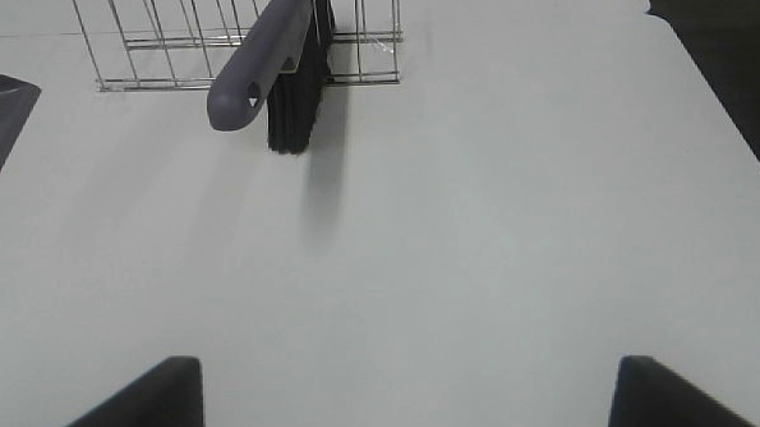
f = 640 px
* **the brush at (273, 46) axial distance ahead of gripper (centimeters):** 35.7
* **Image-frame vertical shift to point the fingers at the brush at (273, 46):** up
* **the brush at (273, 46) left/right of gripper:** left
